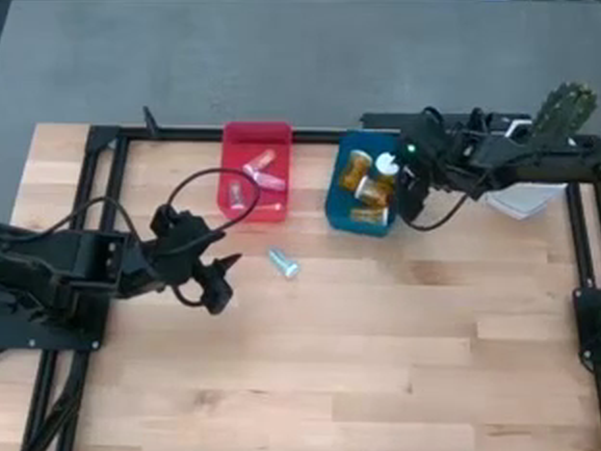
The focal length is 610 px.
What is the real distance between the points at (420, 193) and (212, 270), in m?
0.375
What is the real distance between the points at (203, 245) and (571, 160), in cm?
49.7
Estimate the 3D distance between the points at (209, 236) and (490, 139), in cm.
41.9
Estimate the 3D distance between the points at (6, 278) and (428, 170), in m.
0.643
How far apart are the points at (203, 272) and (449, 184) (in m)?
0.390
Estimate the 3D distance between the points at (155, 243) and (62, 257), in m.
0.117
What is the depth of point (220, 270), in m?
0.902
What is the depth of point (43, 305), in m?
0.892
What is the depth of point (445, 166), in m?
0.882
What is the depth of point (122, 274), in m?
0.788
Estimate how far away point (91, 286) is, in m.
0.775
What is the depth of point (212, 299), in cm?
87.7
